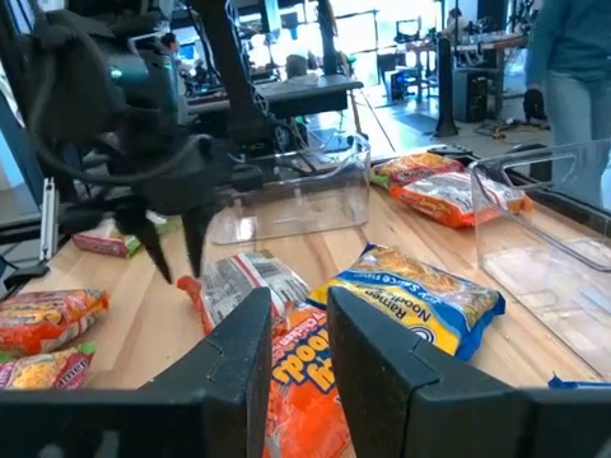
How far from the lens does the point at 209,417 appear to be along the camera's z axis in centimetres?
3.9

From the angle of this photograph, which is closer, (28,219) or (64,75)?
(64,75)

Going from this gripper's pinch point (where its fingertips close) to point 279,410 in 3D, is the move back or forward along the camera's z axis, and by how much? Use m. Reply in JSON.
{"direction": "forward", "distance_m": 0.154}

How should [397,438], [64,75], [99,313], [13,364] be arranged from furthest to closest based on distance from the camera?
1. [99,313]
2. [13,364]
3. [64,75]
4. [397,438]

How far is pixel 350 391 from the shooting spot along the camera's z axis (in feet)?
0.300

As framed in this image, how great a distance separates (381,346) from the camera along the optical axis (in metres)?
0.075

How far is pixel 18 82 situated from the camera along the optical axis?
1.993 feet

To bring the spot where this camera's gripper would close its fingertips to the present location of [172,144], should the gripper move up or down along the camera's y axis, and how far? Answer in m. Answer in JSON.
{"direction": "up", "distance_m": 0.089}

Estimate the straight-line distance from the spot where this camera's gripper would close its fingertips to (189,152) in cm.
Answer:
24.5

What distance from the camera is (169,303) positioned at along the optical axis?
0.459 meters

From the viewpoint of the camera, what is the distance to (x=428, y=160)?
68.0 cm

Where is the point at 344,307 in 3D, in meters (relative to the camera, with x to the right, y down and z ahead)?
(0.008, 0.018, 0.095)

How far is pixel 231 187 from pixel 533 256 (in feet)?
1.086

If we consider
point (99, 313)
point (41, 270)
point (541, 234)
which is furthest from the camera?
point (41, 270)

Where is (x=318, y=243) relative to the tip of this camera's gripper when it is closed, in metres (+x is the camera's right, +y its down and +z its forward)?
(0.017, 0.000, 0.446)

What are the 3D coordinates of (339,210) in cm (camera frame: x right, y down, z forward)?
(4.4, -2.5, 56.9)

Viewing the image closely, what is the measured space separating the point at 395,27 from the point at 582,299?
4.400 meters

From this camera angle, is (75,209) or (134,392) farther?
(75,209)

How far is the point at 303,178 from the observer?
1.793 feet

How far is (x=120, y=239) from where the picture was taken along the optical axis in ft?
1.960

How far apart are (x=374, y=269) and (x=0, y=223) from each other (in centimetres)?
76.6

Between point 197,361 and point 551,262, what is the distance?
47.1cm

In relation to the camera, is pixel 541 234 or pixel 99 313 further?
pixel 541 234

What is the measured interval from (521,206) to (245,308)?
566 mm

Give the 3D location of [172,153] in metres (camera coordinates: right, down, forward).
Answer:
(-0.108, -0.061, 0.326)

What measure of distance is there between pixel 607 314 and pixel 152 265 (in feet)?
1.648

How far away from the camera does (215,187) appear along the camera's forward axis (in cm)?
33.6
